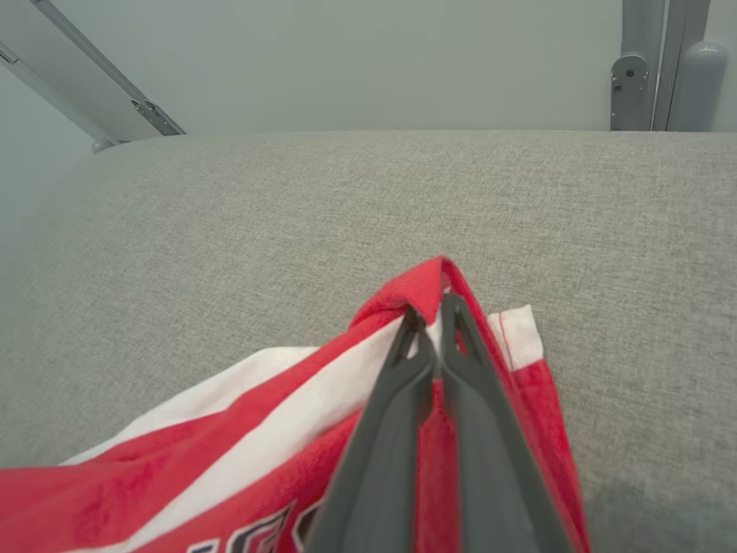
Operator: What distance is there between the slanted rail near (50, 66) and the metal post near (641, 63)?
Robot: That's roughly 1072 mm.
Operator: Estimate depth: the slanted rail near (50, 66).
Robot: Depth: 854 mm.
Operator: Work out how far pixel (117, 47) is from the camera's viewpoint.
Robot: About 785 mm from the camera.
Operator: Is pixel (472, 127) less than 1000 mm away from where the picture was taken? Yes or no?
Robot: Yes
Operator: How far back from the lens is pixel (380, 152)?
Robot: About 244 mm from the camera.
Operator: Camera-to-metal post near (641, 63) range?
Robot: It's 364 mm away.
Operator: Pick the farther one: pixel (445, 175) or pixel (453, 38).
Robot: Pixel (453, 38) is the farther one.
